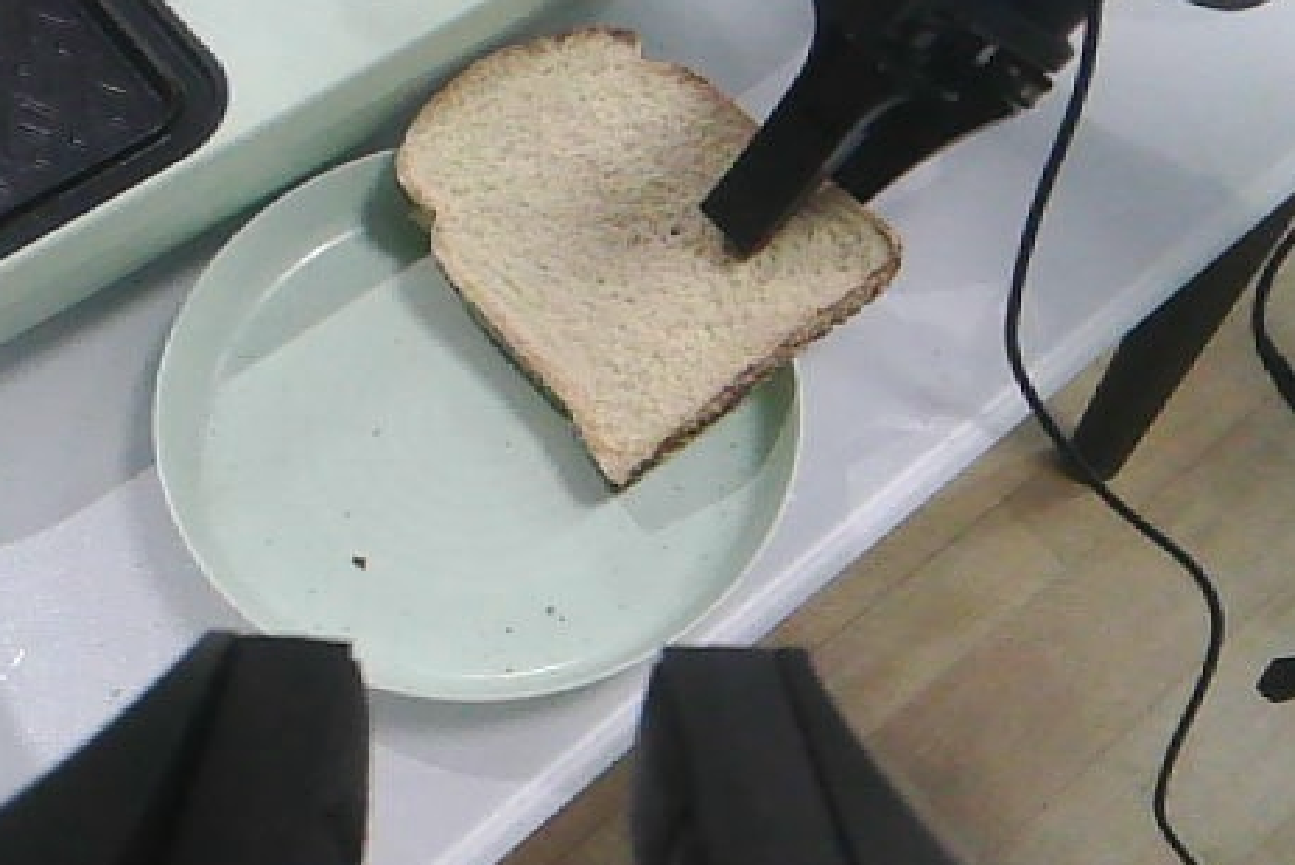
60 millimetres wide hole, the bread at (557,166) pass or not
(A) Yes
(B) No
(B) No
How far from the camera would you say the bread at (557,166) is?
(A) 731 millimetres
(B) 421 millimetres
(B) 421 millimetres
